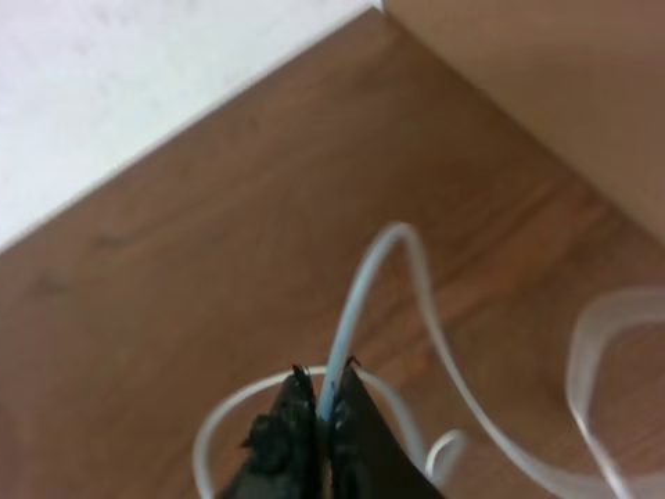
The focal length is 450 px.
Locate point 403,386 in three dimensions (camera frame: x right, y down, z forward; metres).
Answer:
(0.050, 0.097, 0.323)

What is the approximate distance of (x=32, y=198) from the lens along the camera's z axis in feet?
1.50

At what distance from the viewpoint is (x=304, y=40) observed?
1.594ft

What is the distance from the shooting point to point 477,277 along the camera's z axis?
0.34m

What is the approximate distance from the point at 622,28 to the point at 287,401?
29.0 cm

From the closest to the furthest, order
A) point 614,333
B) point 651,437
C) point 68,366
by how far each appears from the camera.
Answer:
1. point 651,437
2. point 614,333
3. point 68,366

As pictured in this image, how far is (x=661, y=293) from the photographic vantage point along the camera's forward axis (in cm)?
31.0

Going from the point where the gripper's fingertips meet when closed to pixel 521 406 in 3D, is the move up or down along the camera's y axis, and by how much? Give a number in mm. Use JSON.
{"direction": "down", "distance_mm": 69}

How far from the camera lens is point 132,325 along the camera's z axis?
399 millimetres

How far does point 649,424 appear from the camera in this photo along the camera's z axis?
0.923 ft

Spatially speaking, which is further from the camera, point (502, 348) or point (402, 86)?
point (402, 86)

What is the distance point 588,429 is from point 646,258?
125 mm

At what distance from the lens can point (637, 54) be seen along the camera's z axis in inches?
10.31

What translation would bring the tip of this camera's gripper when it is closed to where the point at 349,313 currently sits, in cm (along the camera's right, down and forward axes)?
(1.8, 1.5, 25.5)

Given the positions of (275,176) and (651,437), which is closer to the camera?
(651,437)

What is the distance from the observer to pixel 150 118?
0.46m

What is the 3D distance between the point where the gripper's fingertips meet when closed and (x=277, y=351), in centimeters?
26.8

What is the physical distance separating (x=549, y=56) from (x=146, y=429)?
1.360 ft

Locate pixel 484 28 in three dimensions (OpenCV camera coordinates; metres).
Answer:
(0.121, -0.177, 0.365)

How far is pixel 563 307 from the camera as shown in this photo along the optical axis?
0.32 m

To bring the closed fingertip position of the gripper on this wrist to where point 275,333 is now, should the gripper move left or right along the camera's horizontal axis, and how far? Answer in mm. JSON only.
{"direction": "left", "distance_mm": 41}

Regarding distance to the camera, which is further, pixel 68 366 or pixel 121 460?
pixel 68 366

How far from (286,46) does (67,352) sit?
379 mm

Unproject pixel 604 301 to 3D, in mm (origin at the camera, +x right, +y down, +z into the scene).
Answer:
(185, 35, 316)

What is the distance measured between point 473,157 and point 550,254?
0.10 metres

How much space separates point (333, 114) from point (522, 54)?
17.4 cm

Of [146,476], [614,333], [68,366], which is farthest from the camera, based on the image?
[68,366]
